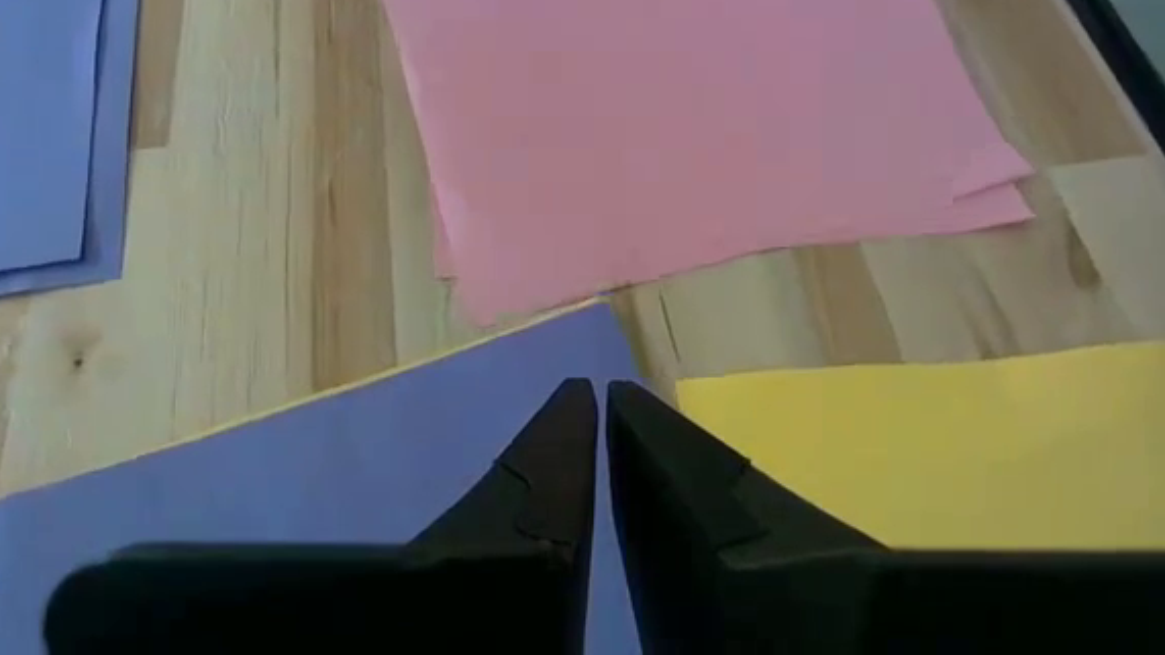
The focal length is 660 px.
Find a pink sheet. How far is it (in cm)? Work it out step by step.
Position in the image: (694, 94)
Opposite edges: (418, 122), (942, 23)
Apparent span = sqrt((942 - 418)^2 + (122 - 23)^2) = 533 px
True span ≈ 24.1 cm
Distance from the camera = focal length * true span / apparent span = 660 * 24.1 / 533 = 29.8 cm
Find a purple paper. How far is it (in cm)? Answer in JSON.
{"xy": [339, 472], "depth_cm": 21.4}
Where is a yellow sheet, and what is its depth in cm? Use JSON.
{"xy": [1010, 451], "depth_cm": 22.2}
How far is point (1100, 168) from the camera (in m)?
0.269
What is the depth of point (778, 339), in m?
0.237
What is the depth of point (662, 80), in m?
0.282
